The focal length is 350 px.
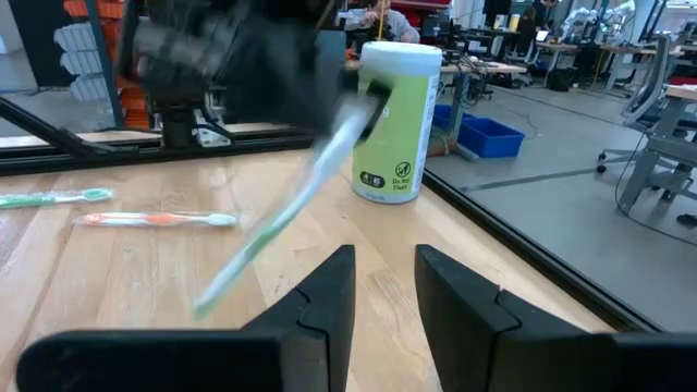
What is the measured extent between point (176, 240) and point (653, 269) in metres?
2.25

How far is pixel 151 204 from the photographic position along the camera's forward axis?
1.571 ft

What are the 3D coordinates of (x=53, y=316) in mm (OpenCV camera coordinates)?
(-259, 103, 305)

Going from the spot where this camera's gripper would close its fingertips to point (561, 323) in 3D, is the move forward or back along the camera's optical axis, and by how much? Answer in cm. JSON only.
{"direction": "back", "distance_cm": 4.9}

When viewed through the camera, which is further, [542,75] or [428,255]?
[542,75]

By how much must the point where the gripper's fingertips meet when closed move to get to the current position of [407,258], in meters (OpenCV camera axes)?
(0.056, 0.052, 0.301)

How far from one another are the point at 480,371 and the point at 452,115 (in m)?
3.24

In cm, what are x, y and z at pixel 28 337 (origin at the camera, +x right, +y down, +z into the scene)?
(-26.3, 11.4, 28.6)

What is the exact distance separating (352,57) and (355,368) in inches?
93.87

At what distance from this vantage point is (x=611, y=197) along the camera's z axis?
8.175 ft

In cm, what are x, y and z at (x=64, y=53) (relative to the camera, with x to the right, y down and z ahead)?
(-172.5, -87.2, 210.8)

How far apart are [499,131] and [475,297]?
134.66 inches

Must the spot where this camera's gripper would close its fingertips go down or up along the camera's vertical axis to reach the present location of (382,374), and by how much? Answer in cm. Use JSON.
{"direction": "down", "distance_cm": 12.2}

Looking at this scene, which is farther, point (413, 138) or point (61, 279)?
point (413, 138)

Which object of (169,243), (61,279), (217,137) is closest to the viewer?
(61,279)

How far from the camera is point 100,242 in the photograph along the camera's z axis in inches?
15.69

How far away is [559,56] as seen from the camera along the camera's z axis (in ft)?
17.00

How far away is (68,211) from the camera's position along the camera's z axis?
1.472 ft

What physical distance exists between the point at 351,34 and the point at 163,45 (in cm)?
258.1

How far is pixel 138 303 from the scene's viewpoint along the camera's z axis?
325 mm

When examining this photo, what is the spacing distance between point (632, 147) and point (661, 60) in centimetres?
114.3

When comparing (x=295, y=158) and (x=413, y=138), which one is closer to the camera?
(x=413, y=138)

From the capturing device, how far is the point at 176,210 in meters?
0.47

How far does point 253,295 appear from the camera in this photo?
0.34 m

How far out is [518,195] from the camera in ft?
7.99

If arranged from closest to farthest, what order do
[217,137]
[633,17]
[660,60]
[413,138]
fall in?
[413,138], [217,137], [660,60], [633,17]

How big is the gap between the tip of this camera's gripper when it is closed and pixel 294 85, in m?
0.13
